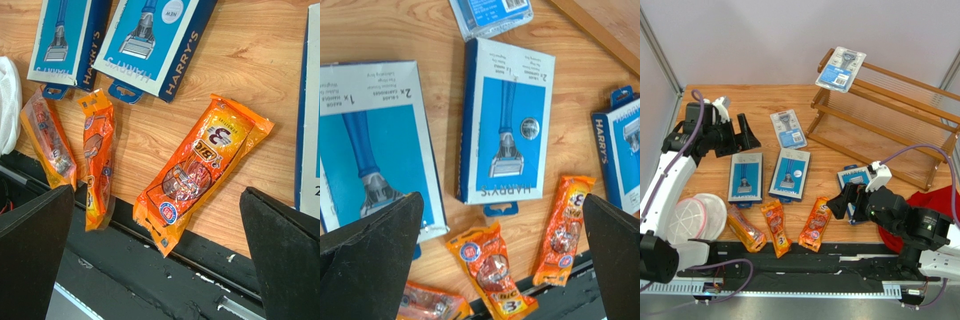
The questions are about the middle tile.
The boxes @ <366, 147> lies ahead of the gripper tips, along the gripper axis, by 10.6 cm.
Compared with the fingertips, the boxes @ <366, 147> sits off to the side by 13.3 cm left.
